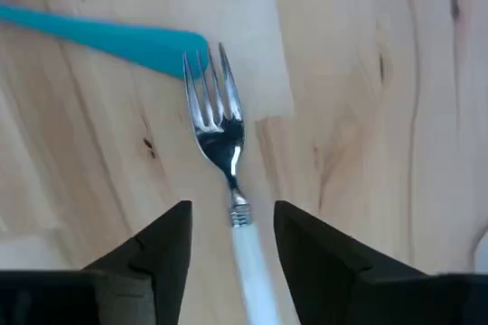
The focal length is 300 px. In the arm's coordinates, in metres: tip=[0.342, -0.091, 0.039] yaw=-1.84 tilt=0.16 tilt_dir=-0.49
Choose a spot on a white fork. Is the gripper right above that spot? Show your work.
White fork: pixel (235, 195)
Going straight down, the gripper lands at: (225, 184)
Offset right in the image: about 0.005 m
Offset up in the image: about -0.006 m
Image right, in the arm's axes = (cos(yaw), sin(yaw)) = (cos(-1.84), sin(-1.84)) = (-0.266, -0.964)
Image up, in the arm's axes = (-sin(yaw), cos(yaw)) = (0.964, -0.266)
Move = offset right * image right + offset up * image up = 0.005 * (-0.266, -0.964) + (-0.006) * (0.964, -0.266) = (-0.007, -0.003) m
Goal = tip + move = (0.342, -0.091) + (-0.007, -0.003) = (0.335, -0.094) m
Distance to move = sqrt((-0.007)^2 + (-0.003)^2) = 0.008 m
Lined up (within 0.02 m)? 0.008 < 0.02, so yes
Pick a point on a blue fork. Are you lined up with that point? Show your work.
Blue fork: pixel (85, 33)
Going straight down, the gripper lands at: (225, 184)
Offset right in the image: about -0.064 m
Offset up in the image: about 0.071 m
Image right, in the arm's axes = (cos(yaw), sin(yaw)) = (cos(-1.84), sin(-1.84)) = (-0.266, -0.964)
Image up, in the arm's axes = (-sin(yaw), cos(yaw)) = (0.964, -0.266)
Move = offset right * image right + offset up * image up = -0.064 * (-0.266, -0.964) + 0.071 * (0.964, -0.266) = (0.085, 0.043) m
Goal = tip + move = (0.342, -0.091) + (0.085, 0.043) = (0.427, -0.048) m
Distance to move = sqrt(0.085^2 + 0.043^2) = 0.095 m
Lined up (within 0.02 m)? 0.095 >= 0.02, so no
